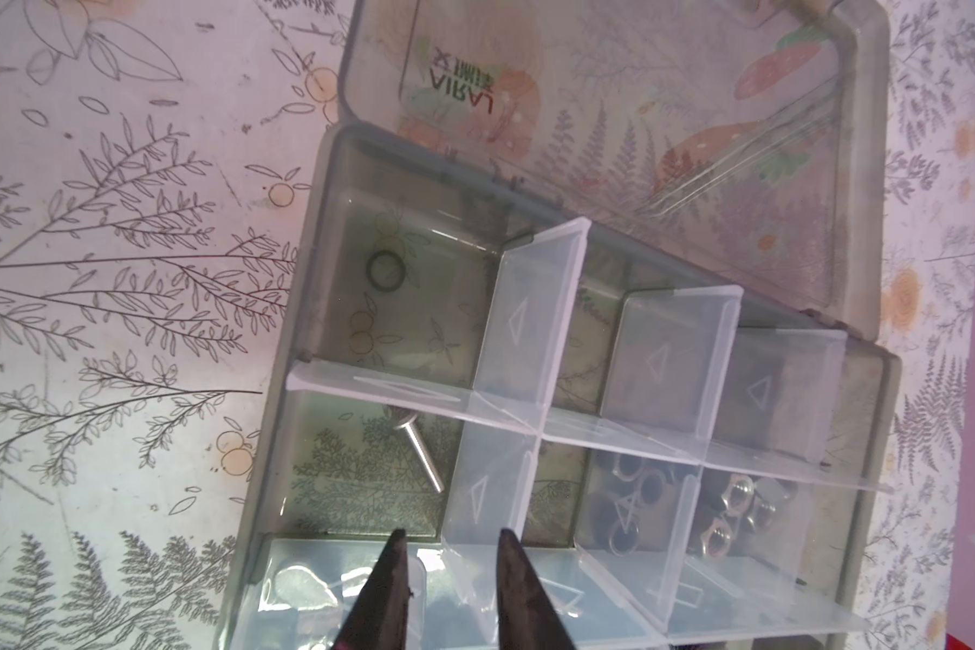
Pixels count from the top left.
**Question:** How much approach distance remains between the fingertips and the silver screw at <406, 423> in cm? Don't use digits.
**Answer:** six centimetres

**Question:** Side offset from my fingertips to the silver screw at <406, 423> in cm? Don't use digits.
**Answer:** two centimetres to the left

